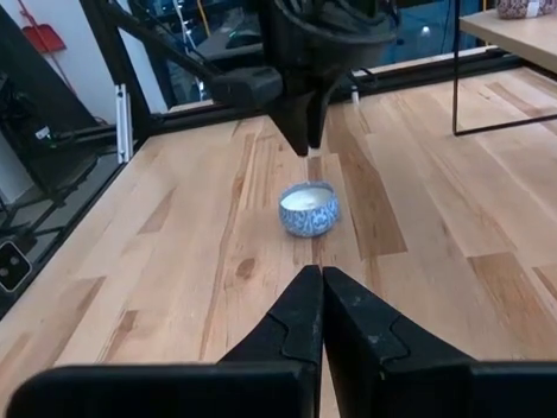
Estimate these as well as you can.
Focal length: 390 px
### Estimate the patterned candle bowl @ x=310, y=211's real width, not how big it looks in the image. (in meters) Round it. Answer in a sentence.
From the image, the width of the patterned candle bowl @ x=310, y=211 is estimated at 0.06 meters.

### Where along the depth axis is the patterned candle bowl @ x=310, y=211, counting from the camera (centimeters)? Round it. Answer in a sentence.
The z-distance from the camera to the patterned candle bowl @ x=310, y=211 is 38 centimeters.

